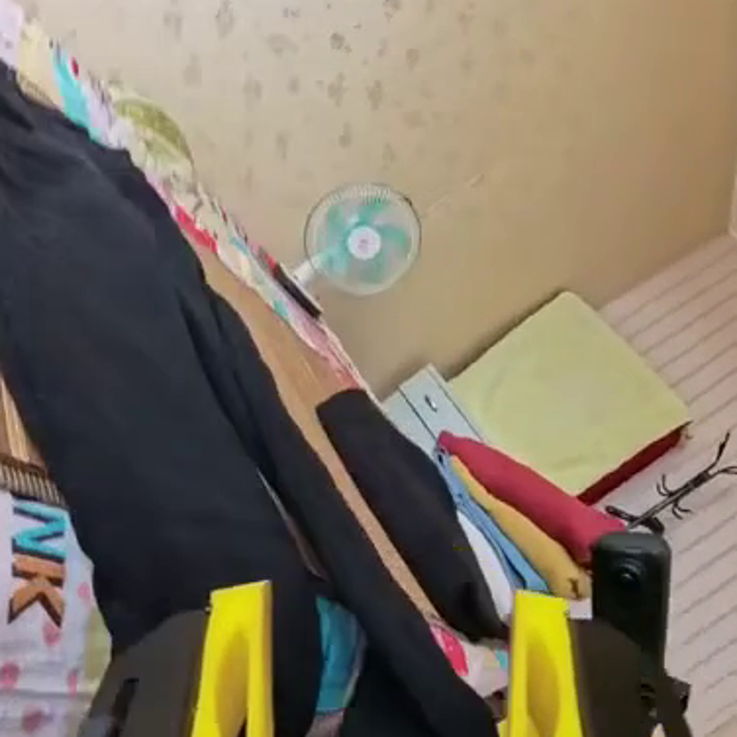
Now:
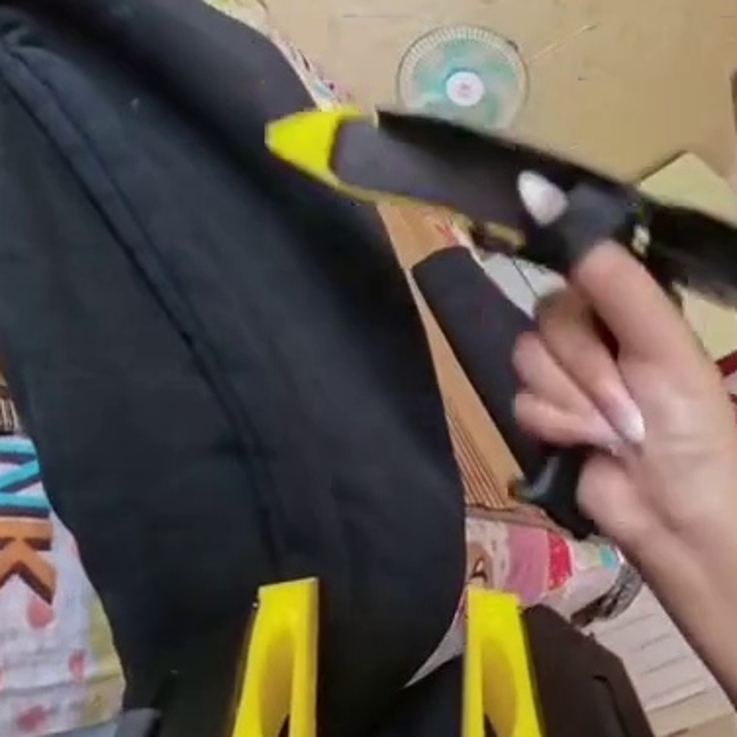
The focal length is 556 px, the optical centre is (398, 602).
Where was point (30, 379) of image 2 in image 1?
[56, 463]
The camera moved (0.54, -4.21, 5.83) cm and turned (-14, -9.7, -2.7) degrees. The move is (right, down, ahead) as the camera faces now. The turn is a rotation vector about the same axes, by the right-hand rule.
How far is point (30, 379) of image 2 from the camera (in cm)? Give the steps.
Match in image 1: (56, 463)
Lens distortion: too large to triangulate
Depth ~ 12.3 cm
